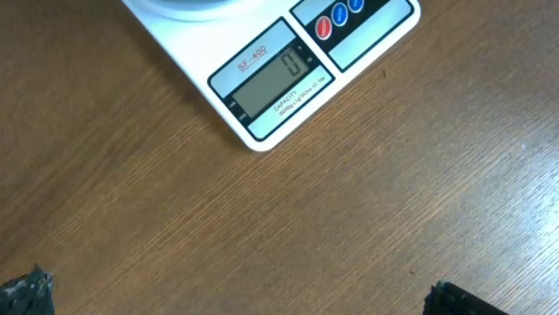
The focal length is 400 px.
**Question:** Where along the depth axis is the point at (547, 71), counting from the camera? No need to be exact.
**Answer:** 30 centimeters

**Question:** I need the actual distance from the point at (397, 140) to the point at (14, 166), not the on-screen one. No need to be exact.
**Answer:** 27 centimeters

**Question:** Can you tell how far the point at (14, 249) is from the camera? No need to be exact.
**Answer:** 27 centimeters

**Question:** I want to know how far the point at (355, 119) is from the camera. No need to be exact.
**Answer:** 29 centimeters

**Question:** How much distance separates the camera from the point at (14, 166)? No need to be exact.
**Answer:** 28 centimeters

